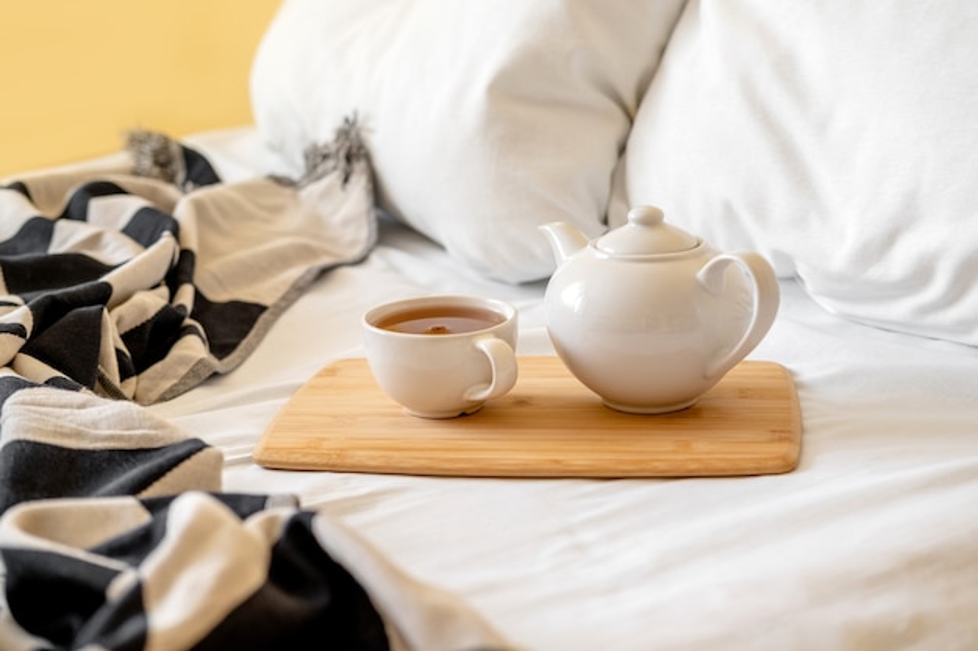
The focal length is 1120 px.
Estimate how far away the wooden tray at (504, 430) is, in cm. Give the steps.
Endpoints: (276, 416), (804, 427)
Actual span ≈ 32.2 cm
Apparent span = √((804 − 276)² + (427 − 416)²) = 528 px
Depth = focal length × actual span ÷ apparent span = 1120 × 32.2 ÷ 528 = 68.3 cm
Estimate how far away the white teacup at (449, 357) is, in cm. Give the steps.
Endpoints: (366, 358), (516, 358)
Actual span ≈ 9.2 cm
Apparent span = 516 − 366 = 150 px
Depth = focal length × actual span ÷ apparent span = 1120 × 9.2 ÷ 150 = 68.7 cm
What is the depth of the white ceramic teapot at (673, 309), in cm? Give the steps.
Endpoints: (544, 308), (779, 308)
Actual span ≈ 14.1 cm
Apparent span = 779 − 544 = 235 px
Depth = focal length × actual span ÷ apparent span = 1120 × 14.1 ÷ 235 = 67.2 cm
